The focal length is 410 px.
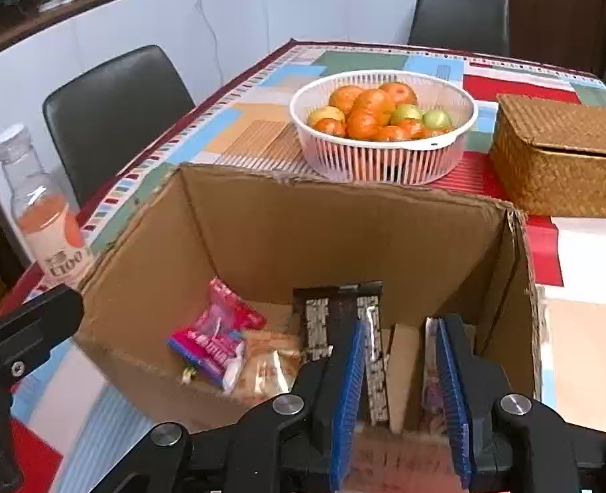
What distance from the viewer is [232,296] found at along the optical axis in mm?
329

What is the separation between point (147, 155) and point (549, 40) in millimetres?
2209

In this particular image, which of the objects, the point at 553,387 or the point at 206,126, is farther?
the point at 206,126

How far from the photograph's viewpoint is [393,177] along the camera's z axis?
470 millimetres

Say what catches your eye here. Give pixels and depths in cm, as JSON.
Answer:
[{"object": "open cardboard box", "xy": [273, 224], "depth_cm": 28.6}, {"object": "wicker lidded box", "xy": [585, 158], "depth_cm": 36.1}]

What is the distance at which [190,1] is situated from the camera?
4.200 feet

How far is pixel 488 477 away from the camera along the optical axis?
0.190ft

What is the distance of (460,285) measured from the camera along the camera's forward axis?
268 millimetres

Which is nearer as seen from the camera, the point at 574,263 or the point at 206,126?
the point at 574,263

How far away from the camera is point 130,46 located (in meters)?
1.09

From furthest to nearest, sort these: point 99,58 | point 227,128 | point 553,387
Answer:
1. point 99,58
2. point 227,128
3. point 553,387

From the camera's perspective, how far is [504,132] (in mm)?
456

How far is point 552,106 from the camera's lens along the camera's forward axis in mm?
448

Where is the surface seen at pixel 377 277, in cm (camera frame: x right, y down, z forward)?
(5.3, 2.2, 28.8)

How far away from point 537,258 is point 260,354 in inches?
11.66

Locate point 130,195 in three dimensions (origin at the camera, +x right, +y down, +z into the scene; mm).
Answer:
(-243, -65, 530)

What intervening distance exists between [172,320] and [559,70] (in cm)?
103.9

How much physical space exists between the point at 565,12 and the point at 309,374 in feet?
7.99
